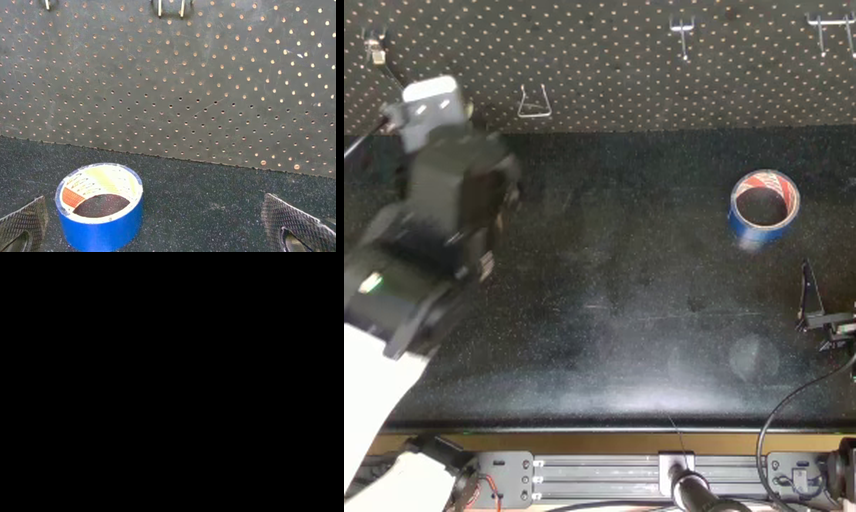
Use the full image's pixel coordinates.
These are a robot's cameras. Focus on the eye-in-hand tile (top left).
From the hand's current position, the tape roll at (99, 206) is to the left.
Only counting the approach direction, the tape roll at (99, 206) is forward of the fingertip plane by 133mm.
